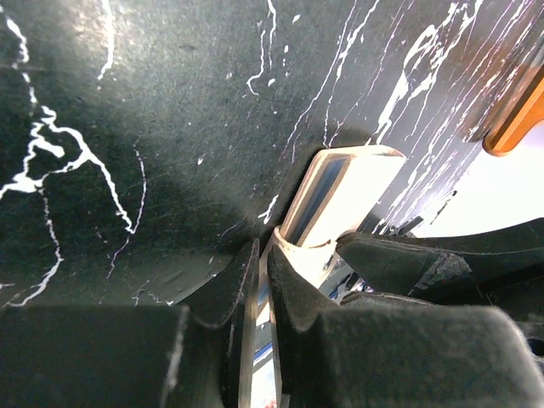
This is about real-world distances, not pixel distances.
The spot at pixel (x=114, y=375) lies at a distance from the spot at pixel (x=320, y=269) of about 15.9cm.
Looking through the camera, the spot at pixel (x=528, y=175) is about 60.0cm away.
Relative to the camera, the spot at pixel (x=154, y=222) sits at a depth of 9.4cm.
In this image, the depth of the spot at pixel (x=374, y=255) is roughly 18.4cm.
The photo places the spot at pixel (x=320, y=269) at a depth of 18.2cm.
